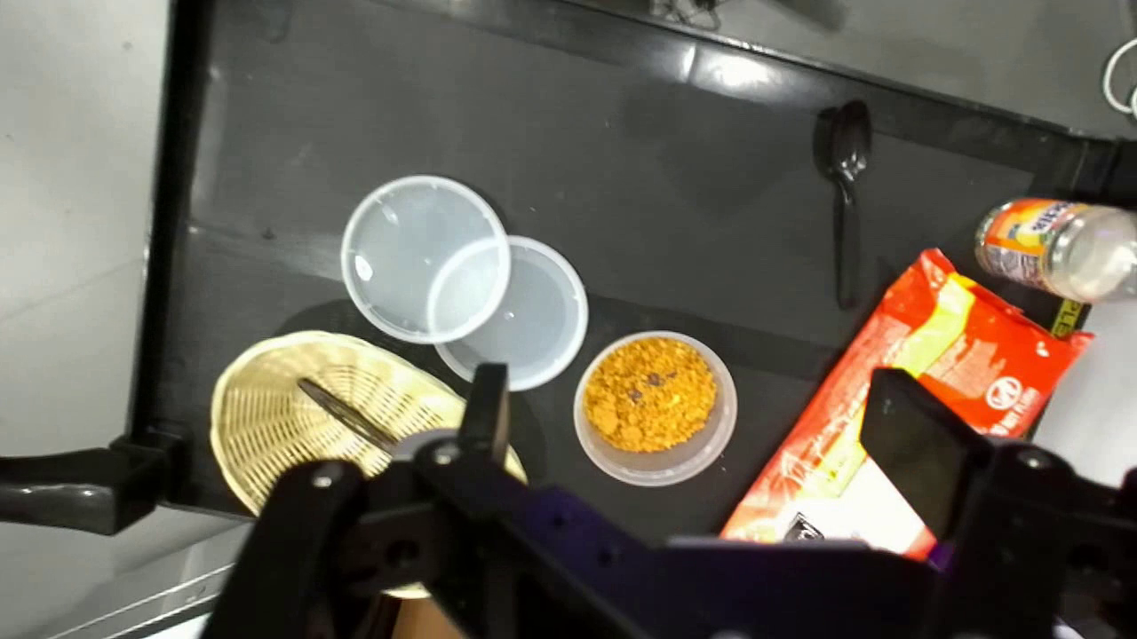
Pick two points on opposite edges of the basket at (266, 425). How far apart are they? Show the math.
Physical span ≈ 15.5 cm
Edges: (211, 445), (424, 371)
Span in pixels = √((424 − 211)² + (445 − 371)²) = 225 px
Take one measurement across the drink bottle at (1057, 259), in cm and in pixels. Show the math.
Physical span ≈ 6.4 cm
Edges: (1053, 293), (1064, 201)
Span in pixels = √((1064 − 1053)² + (293 − 201)²) = 93 px
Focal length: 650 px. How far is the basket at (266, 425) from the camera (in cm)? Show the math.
Depth = focal length × physical span / span in pixels = 650 × 15.5 / 225 = 44.8 cm
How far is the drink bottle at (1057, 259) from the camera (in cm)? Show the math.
Depth = focal length × physical span / span in pixels = 650 × 6.4 / 93 = 44.7 cm
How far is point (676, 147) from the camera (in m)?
0.466
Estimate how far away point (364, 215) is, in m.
0.465
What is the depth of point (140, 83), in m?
0.437
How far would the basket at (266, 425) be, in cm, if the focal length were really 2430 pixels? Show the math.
Depth = focal length × physical span / span in pixels = 2430 × 15.5 / 225 = 167.4 cm
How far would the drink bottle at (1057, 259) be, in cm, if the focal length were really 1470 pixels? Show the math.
Depth = focal length × physical span / span in pixels = 1470 × 6.4 / 93 = 101.2 cm
